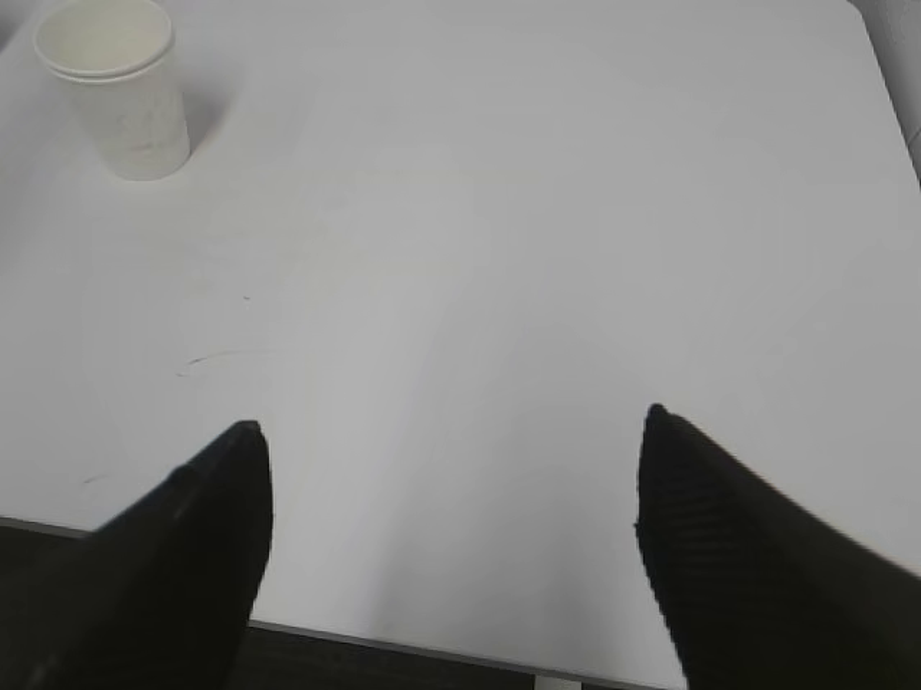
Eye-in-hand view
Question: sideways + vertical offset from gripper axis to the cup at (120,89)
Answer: 17.6 centimeters left / 2.7 centimeters up.

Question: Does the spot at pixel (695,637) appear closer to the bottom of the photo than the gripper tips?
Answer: Yes.

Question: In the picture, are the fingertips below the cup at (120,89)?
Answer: Yes.

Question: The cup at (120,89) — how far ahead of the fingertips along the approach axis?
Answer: 30.6 centimeters.

